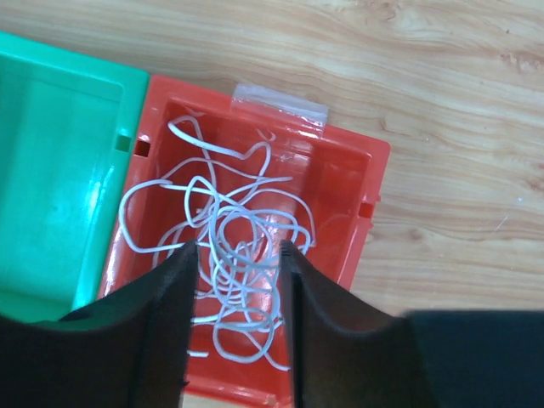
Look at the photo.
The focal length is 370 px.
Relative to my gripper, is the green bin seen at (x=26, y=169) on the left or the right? Left.
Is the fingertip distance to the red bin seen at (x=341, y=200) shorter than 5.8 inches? Yep.
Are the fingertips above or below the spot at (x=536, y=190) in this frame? Below.
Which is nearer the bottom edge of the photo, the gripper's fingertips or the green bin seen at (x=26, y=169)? The gripper's fingertips.
